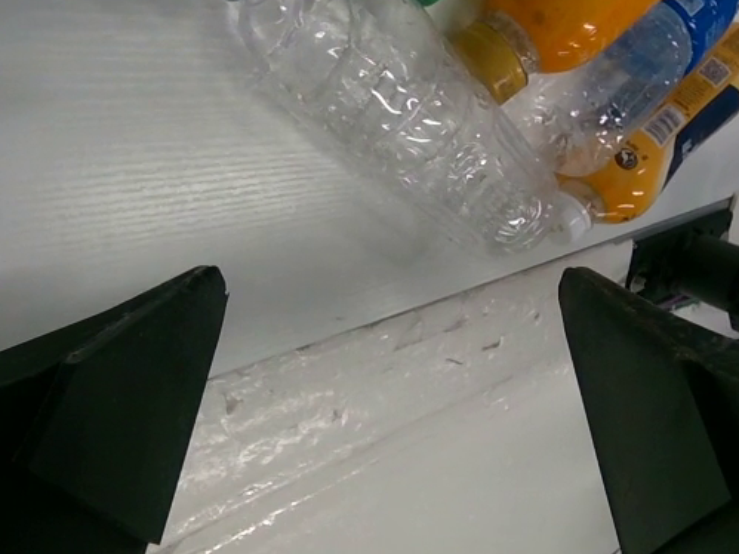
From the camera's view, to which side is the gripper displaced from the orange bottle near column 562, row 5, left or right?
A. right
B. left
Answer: B
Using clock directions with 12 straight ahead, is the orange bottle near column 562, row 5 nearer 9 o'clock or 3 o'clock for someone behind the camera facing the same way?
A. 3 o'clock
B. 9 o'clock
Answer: A
